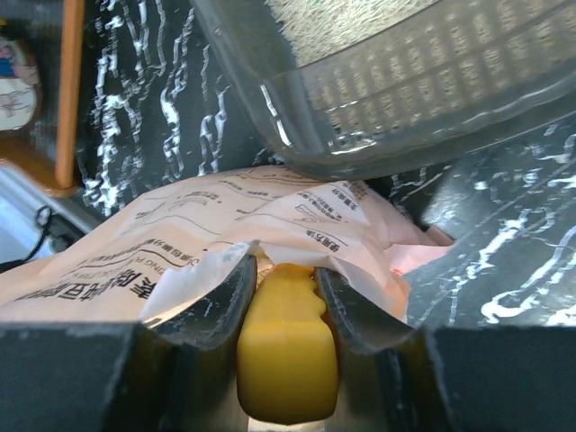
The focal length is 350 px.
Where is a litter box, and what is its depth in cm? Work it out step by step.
Pixel: (464, 76)
Edges: (383, 31), (383, 175)
Apparent size = 175 - 31 = 144 px
True size ≈ 7.5 cm
Distance from the camera = focal length · true size / apparent size = 350 · 7.5 / 144 = 18.2 cm
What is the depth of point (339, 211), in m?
0.184
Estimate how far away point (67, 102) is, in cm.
38.1
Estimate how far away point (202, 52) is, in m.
0.317
